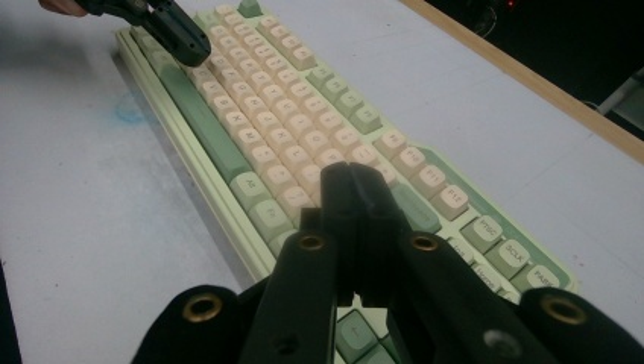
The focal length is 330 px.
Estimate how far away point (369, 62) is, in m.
0.365
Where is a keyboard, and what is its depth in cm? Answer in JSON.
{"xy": [265, 116], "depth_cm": 23.3}
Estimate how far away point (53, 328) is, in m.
0.157
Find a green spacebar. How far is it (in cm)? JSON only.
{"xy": [231, 163], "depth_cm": 20.4}
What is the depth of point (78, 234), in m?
0.187
